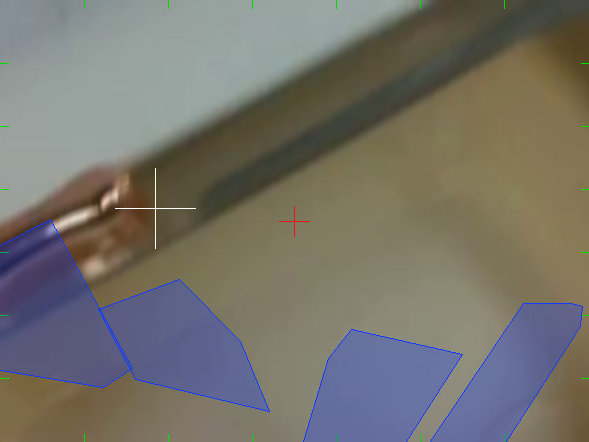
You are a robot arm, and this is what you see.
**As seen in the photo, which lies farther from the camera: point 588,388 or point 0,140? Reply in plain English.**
I'd go with point 0,140.

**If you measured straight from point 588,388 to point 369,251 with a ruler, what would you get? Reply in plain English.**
My estimate is 12.6 centimetres.

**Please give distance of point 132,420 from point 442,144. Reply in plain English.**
~21.7 centimetres

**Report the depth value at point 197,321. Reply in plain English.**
The depth is 44.5 centimetres.

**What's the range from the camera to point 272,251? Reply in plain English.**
Close to 45.4 centimetres.

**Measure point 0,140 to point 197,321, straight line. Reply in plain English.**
Looks like 14.9 centimetres.

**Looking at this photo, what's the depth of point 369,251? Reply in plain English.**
Approximately 44.1 centimetres.

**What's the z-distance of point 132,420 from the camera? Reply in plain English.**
Estimated at 42.9 centimetres.

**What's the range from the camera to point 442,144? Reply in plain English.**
46.3 centimetres from the camera.

